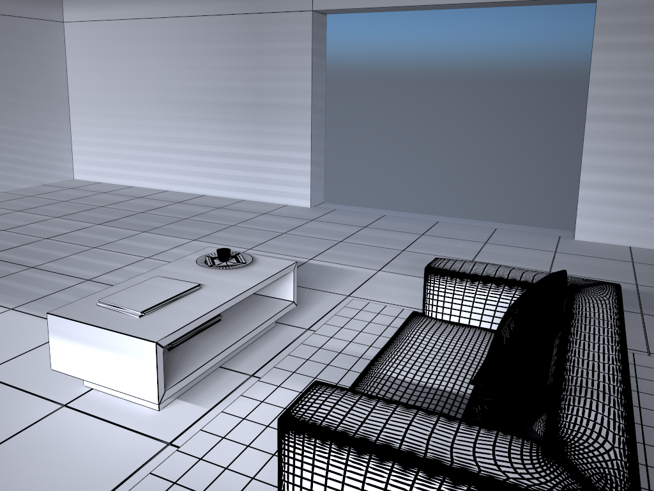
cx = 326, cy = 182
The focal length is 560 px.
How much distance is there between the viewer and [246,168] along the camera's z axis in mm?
6897

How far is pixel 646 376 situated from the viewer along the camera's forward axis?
2847 mm

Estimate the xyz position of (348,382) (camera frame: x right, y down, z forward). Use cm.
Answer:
(10, 98, 275)

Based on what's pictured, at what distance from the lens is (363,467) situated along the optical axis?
1429 mm

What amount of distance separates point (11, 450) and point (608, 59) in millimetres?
5165

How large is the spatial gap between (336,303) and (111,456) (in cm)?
181

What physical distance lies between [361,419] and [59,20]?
7.87 m

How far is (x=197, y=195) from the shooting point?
7.21 m

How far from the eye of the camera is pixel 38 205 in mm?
6504

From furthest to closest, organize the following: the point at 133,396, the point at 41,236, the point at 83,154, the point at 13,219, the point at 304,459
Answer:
the point at 83,154
the point at 13,219
the point at 41,236
the point at 133,396
the point at 304,459

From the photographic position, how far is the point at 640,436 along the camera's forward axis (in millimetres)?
2361

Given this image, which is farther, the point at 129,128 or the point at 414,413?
the point at 129,128

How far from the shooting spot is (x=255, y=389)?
105 inches

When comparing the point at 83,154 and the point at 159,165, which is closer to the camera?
the point at 159,165

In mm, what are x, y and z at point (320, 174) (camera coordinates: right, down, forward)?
(-73, -96, 6761)

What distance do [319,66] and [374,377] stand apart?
4.77m

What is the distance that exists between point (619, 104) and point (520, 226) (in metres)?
1.54

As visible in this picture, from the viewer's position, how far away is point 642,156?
5028mm

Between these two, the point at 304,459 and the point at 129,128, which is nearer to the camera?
the point at 304,459

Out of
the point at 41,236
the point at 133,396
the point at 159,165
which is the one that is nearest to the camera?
the point at 133,396

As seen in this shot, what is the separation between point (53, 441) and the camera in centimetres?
228

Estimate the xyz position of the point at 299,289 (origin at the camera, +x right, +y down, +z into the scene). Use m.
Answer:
(-0.19, 0.76, 3.98)

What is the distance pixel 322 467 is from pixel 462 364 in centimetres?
103
